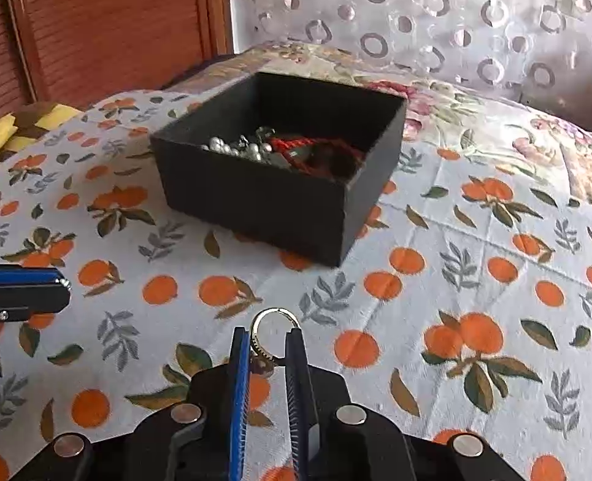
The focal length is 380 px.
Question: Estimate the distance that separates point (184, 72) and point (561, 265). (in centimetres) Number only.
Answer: 126.6

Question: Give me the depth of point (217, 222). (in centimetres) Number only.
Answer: 23.3

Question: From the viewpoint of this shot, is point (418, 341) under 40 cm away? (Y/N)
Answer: Y

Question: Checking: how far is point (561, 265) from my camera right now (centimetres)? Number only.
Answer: 20.7

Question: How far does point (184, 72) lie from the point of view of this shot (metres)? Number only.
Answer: 1.174

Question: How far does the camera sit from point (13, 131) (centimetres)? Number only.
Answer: 48.1

